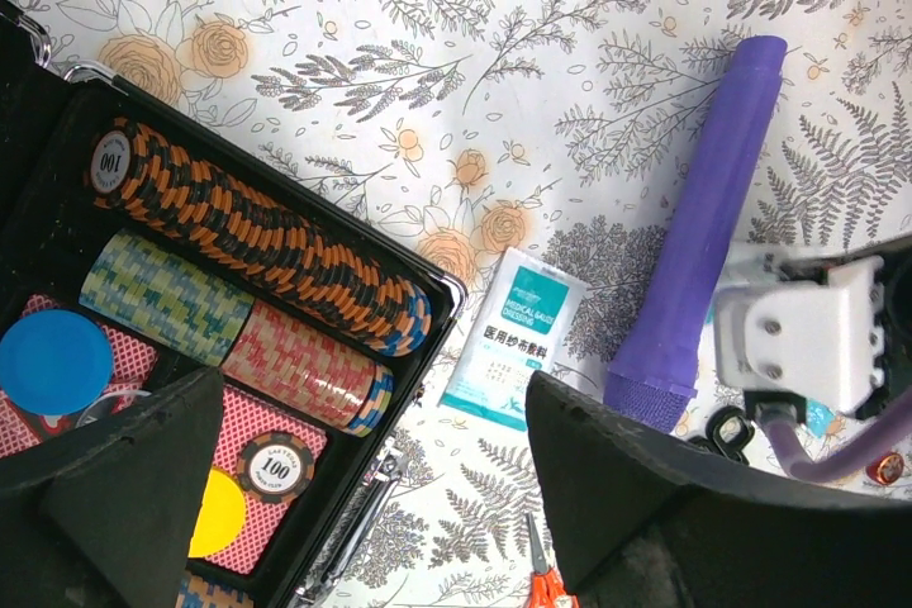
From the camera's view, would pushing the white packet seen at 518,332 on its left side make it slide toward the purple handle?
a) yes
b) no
a
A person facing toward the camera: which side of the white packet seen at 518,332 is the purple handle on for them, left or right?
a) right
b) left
b
